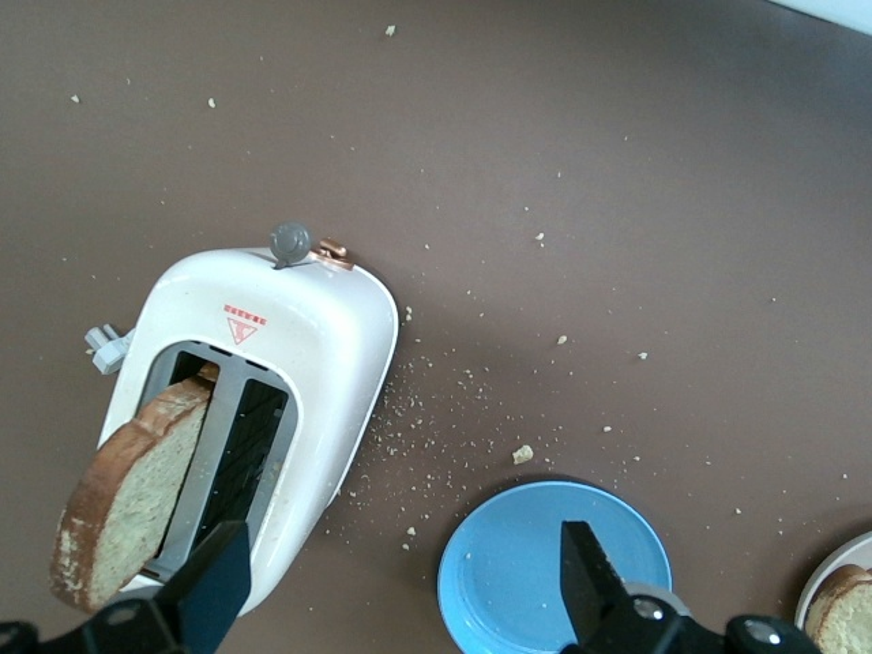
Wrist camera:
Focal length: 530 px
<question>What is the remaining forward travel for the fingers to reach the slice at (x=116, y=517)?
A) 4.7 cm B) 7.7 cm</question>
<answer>B</answer>
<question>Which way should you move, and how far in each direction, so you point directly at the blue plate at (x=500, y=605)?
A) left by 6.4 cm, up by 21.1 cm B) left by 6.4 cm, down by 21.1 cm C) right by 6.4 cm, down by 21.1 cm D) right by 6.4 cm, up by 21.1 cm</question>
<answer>C</answer>
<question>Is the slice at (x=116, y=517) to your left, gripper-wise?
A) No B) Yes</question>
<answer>B</answer>
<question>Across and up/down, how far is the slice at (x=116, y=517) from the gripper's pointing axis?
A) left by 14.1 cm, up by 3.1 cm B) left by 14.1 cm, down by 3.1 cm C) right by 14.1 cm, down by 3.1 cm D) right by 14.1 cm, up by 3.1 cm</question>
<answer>B</answer>
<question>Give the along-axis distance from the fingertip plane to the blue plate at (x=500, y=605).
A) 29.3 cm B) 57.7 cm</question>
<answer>A</answer>
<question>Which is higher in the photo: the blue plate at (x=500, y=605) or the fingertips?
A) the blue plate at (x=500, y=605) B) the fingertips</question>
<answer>B</answer>
